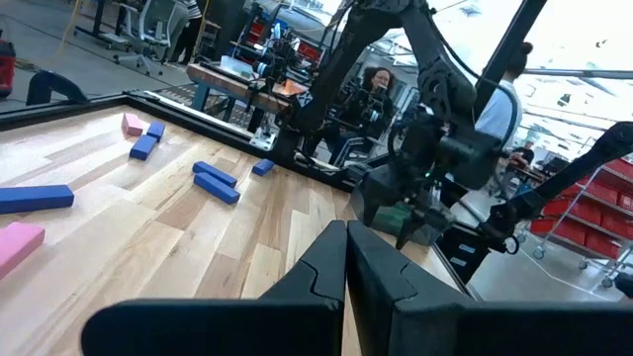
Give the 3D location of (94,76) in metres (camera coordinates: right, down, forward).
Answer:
(-2.579, -1.200, 3.650)

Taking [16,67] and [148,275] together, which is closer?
[148,275]

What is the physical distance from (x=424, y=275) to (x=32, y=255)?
345 millimetres

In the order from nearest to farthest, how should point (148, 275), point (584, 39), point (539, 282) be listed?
1. point (148, 275)
2. point (539, 282)
3. point (584, 39)

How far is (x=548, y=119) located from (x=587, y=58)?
2.718ft

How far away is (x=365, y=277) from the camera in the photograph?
3.06 inches

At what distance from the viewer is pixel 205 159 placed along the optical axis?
61.6 centimetres

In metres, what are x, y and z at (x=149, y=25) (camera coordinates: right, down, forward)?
(-2.530, -2.334, 4.760)

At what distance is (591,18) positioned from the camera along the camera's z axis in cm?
380.7

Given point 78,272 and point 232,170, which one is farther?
point 232,170

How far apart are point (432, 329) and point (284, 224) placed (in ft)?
1.552

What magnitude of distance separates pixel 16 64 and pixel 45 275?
4.000m

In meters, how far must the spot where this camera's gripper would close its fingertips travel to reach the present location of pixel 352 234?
0.017

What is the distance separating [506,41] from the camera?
26.42 inches

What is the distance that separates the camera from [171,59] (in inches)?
200.45

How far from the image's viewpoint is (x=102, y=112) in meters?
0.614

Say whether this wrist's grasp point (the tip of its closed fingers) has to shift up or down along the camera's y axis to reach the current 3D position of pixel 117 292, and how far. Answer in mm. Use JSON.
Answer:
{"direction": "down", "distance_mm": 78}

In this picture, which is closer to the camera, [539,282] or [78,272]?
[78,272]

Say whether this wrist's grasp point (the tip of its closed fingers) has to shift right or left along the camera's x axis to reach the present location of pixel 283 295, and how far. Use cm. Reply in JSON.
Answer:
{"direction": "left", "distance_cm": 1.7}

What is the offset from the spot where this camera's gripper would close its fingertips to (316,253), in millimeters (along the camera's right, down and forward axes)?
(-11, -1, -32)

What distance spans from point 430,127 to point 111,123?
560 millimetres

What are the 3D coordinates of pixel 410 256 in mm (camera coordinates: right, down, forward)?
(174, 143, 602)

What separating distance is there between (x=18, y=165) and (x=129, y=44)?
5.656 metres

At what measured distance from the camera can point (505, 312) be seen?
0.114 feet

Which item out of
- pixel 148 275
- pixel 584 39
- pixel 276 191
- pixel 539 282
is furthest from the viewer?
pixel 584 39

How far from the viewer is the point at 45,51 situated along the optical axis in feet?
12.103

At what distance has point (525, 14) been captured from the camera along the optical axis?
65.0cm
